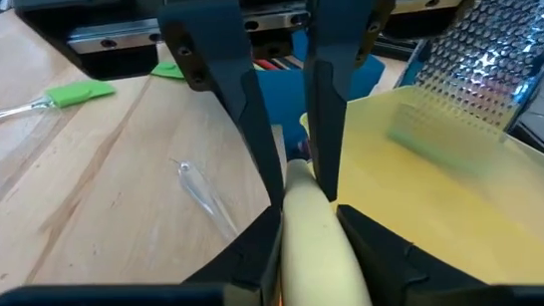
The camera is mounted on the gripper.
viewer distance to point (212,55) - 0.119 m
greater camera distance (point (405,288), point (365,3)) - point (365,3)
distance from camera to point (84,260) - 0.201 m
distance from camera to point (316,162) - 0.124 m
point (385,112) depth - 0.351 m
